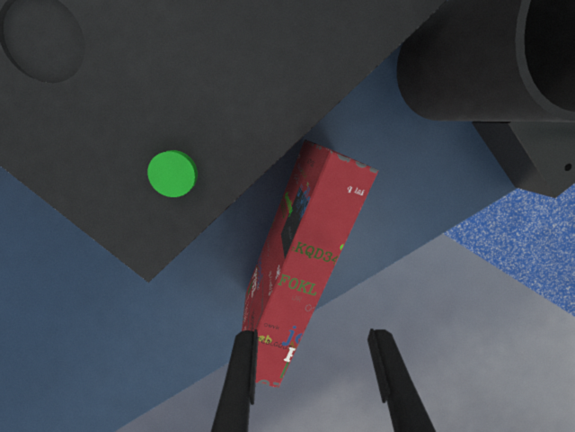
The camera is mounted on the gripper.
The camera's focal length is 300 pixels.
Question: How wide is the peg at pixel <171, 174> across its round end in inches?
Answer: 0.8

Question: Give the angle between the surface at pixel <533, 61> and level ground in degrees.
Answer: 90

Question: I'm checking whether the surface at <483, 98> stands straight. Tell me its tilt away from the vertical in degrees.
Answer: 0

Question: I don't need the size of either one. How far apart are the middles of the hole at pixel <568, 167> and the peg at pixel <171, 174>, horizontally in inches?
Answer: 8.8

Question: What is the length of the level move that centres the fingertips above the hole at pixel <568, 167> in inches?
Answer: 6.7

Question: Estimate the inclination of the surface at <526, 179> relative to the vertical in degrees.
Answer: 0

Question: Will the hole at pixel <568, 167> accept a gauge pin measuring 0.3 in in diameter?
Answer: Nope.

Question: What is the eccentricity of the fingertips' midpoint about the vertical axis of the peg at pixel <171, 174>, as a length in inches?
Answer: 2.9

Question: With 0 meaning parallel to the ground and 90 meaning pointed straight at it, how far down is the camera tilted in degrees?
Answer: 72

